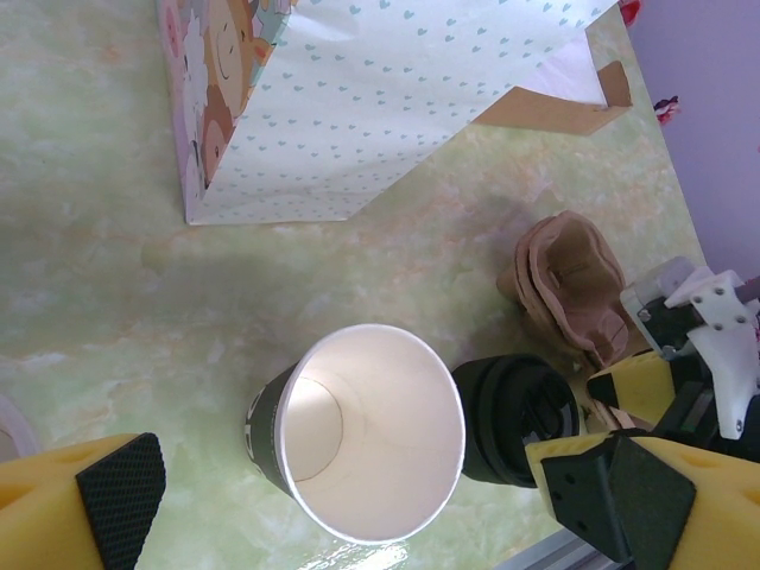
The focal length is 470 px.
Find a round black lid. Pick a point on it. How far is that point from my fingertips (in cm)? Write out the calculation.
Where the fingertips would meet: at (385, 430), depth: about 9.5 cm
Round black lid: at (517, 418), depth: about 29.2 cm
Ahead = object depth - fingertip depth = 29.2 - 9.5 = 19.7 cm
Right of the fingertips: about 8.5 cm
Down from the fingertips: about 5.4 cm
Total distance = sqrt(ahead^2 + right^2 + down^2) = sqrt(19.7^2 + 8.5^2 + 5.4^2) = 22.1 cm
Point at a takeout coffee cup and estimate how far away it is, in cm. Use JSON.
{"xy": [369, 445], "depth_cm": 26.8}
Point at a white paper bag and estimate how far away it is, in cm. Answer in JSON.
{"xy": [358, 96], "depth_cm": 18.9}
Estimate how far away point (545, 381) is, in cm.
31.5
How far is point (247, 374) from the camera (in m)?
0.279
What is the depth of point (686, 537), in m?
0.071
